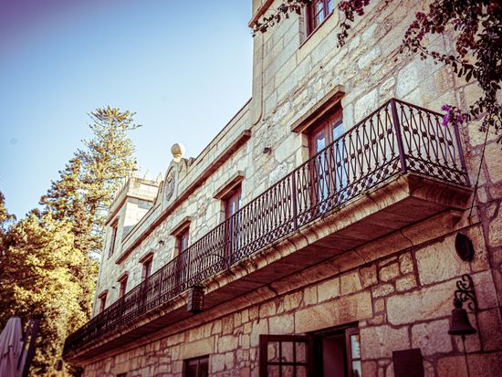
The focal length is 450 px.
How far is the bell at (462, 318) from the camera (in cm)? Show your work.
Endpoints: (458, 300), (458, 335)
Actual span ≈ 28.3 cm
Span in pixels = 335 - 300 = 35 px
Depth = focal length * actual span / span in pixels = 450 * 28.3 / 35 = 363.9 cm
